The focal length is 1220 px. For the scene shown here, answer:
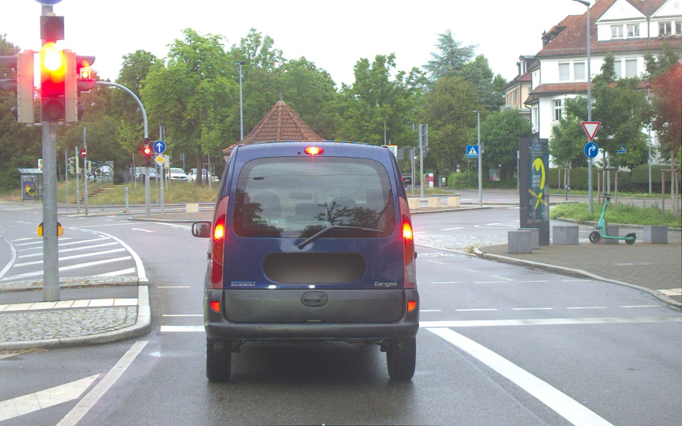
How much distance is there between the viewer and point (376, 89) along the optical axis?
262ft

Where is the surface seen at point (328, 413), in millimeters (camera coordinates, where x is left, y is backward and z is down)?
(72, -8324, 1395)

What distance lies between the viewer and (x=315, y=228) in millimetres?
8795

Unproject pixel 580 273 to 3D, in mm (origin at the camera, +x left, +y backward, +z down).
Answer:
(-4016, -20173, 1065)

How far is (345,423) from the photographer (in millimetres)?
7808

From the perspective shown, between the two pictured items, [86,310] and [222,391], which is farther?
[86,310]

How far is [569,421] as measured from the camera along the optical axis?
8005mm

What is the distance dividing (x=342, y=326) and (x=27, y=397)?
2406 millimetres

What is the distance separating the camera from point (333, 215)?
877 centimetres

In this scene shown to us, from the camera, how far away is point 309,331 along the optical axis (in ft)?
28.5

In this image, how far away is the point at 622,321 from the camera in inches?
536

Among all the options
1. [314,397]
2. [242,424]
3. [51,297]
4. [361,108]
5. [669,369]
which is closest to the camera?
[242,424]

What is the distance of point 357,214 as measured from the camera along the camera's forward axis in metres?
9.13

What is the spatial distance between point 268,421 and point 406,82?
2844 inches

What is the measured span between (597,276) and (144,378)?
1151cm

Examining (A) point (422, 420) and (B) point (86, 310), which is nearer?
(A) point (422, 420)

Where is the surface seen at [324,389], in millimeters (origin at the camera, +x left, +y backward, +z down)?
(108, -9112, 1347)

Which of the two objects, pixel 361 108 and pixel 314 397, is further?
pixel 361 108

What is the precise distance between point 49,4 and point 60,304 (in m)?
3.79

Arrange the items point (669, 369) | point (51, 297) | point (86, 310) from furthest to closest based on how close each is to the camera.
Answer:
point (51, 297)
point (86, 310)
point (669, 369)

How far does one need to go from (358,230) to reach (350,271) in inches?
15.1

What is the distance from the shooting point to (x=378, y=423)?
812cm

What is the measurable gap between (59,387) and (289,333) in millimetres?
1930
